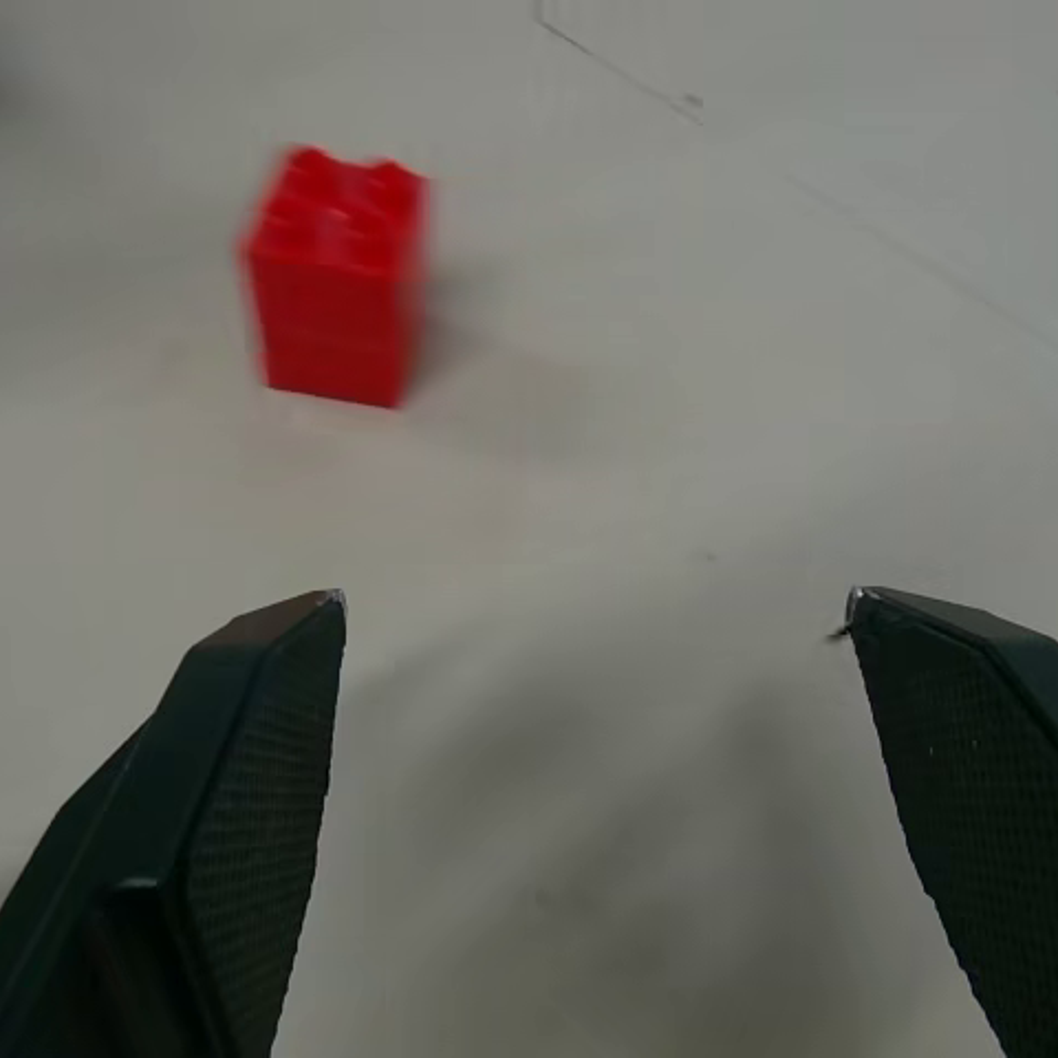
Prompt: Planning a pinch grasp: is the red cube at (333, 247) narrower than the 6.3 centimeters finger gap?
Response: yes

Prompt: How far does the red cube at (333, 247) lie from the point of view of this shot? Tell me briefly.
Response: From the viewpoint of this photo, the red cube at (333, 247) is 0.165 meters away.

